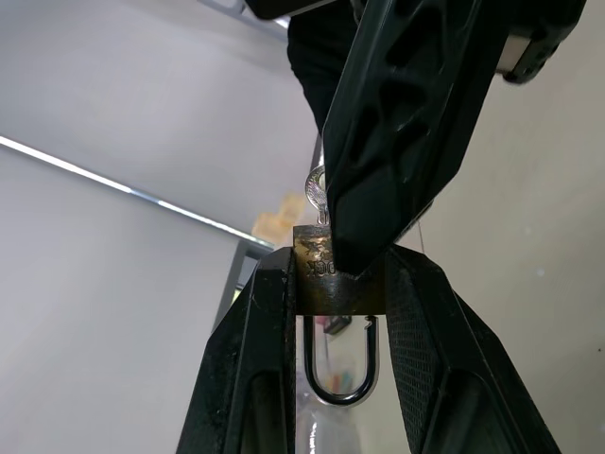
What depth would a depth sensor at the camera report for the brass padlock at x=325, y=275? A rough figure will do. 0.09 m
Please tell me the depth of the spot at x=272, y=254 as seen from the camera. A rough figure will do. 0.09 m
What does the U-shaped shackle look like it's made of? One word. Metal
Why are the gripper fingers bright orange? They aren't orange; the gripper fingers are black.
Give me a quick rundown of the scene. Black gripper fingers are holding a brass-coloured padlock with its shackle pointing toward the bottom of the frame and a key at the other end. Behind it are plain pale surfaces, with a bright strip running diagonally on the left and some blurry items in the background.
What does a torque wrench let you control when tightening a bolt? The tightening torque applied
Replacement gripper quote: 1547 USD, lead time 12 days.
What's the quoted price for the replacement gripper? The replacement gripper is quoted at 1547 USD.
